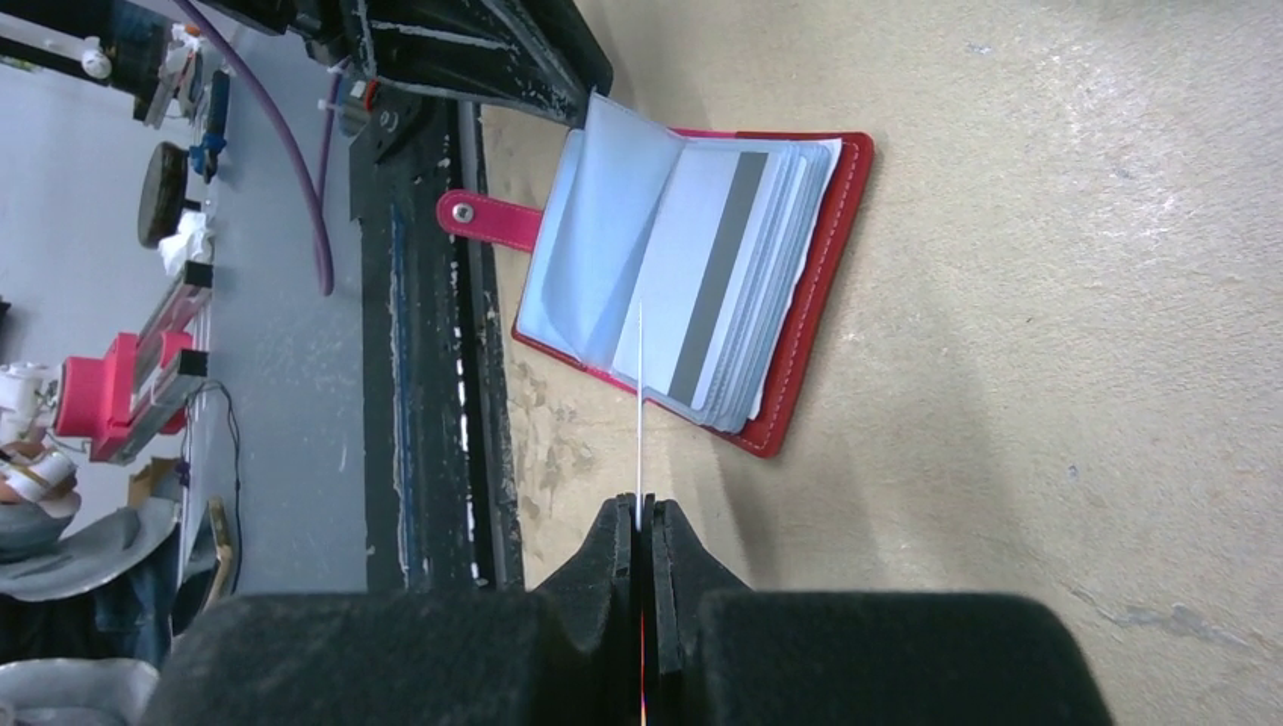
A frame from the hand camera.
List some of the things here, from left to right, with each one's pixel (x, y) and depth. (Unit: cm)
- pink plastic object: [96, 404], 88.3 cm
- black round object: [162, 201], 201.5 cm
- red card holder: [463, 214], 31.1 cm

